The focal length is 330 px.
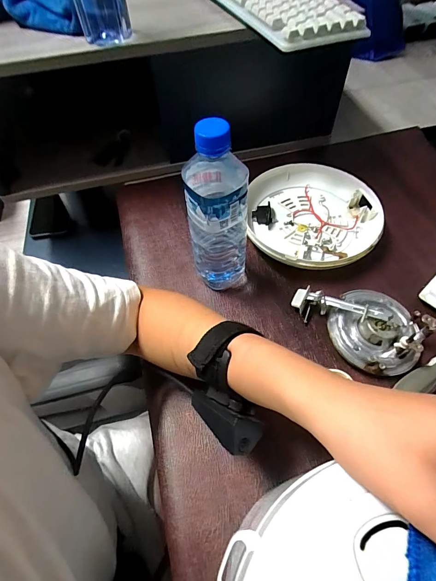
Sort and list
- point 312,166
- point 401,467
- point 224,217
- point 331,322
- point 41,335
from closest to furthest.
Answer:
point 401,467 → point 41,335 → point 224,217 → point 331,322 → point 312,166

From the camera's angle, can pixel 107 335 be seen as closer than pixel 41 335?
No

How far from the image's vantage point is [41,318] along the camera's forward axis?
9.84 inches

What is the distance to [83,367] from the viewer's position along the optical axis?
50.8 cm

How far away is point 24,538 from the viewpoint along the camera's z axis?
20.2cm

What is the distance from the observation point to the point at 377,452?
0.517ft

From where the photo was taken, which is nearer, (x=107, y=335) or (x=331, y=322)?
(x=107, y=335)

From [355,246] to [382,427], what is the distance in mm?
374

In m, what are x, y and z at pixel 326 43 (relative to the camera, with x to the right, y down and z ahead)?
(0.132, -0.301, 0.397)

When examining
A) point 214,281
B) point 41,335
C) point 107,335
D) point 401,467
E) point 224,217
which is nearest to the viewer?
point 401,467

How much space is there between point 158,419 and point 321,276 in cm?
28.1

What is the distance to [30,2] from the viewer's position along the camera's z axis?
1.500 ft

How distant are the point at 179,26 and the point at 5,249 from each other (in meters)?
0.411

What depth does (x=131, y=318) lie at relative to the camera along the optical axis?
1.042ft

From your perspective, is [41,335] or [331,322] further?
[331,322]

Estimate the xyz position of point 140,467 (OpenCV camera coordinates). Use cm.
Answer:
(-12.1, 27.6, 50.7)

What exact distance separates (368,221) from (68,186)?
489mm

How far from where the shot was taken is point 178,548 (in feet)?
0.983

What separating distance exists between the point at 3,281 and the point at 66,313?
5.1 cm

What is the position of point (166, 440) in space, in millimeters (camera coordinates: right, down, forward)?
(-55, 160, 349)

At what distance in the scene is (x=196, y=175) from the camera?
0.363m

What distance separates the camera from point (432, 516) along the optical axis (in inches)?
5.53

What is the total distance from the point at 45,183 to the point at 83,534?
0.504m
